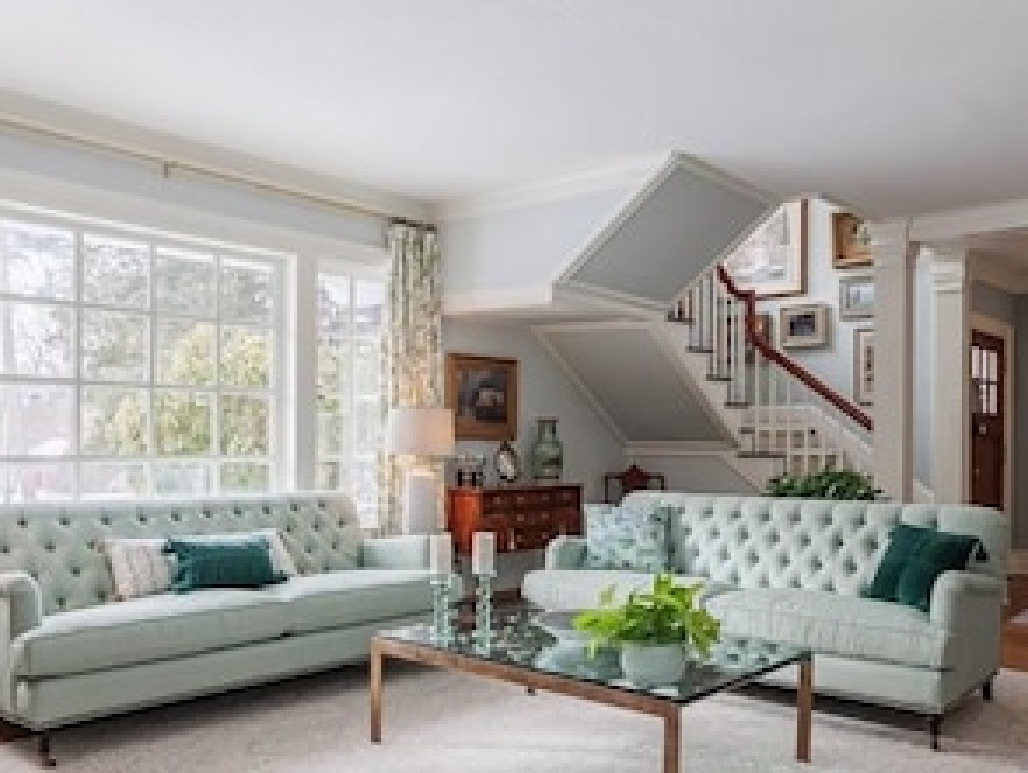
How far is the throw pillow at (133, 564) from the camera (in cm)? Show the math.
Endpoints: (109, 570), (170, 570)
Physical size ≈ 25.7 cm
Apparent size = 170 - 109 = 61 px
Focal length ≈ 1010 px
Depth = focal length * physical size / apparent size = 1010 * 25.7 / 61 = 425.5 cm
